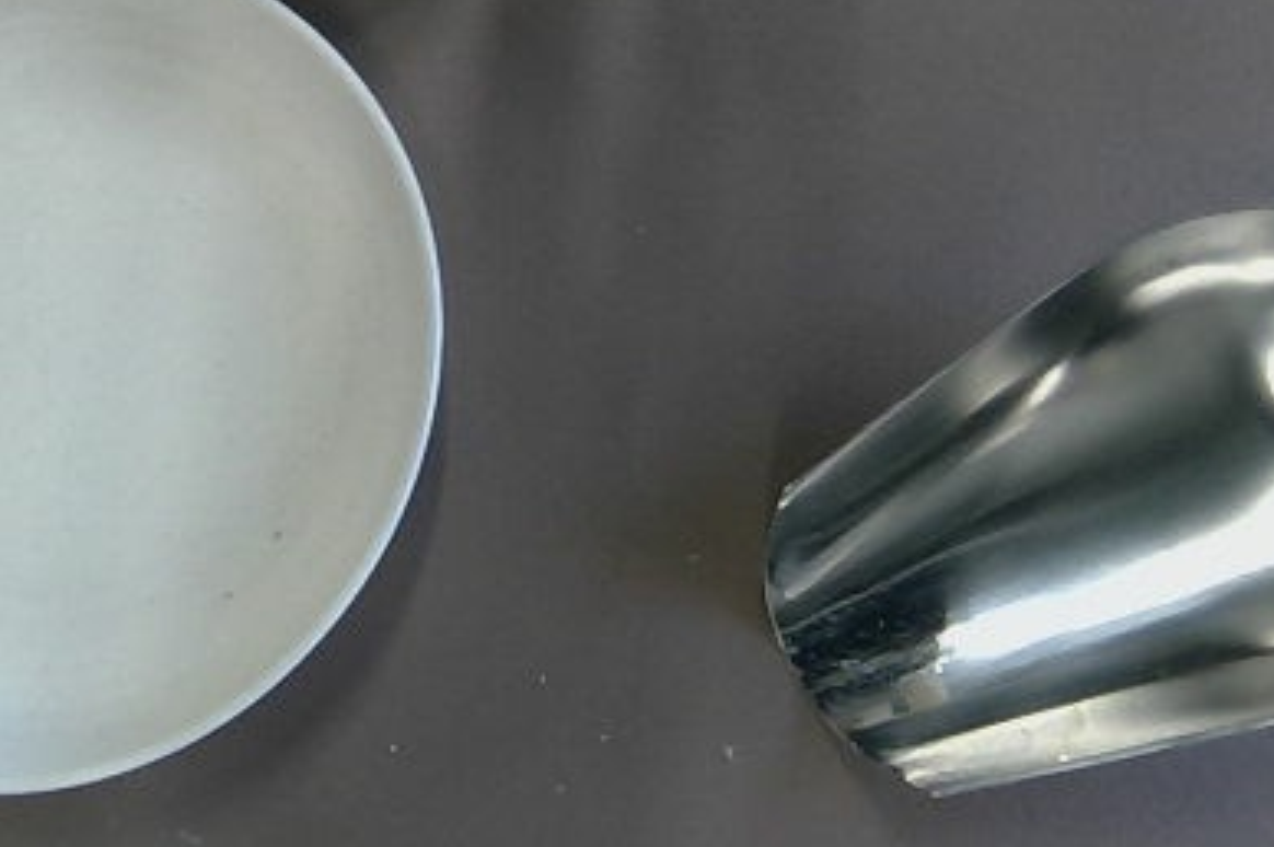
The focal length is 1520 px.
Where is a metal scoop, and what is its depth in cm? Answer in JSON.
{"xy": [1164, 517], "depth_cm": 31.0}
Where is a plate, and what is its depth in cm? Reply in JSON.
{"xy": [34, 320], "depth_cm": 38.0}
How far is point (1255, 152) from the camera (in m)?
0.34
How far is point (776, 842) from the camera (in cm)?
33.2
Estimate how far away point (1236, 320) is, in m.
0.31
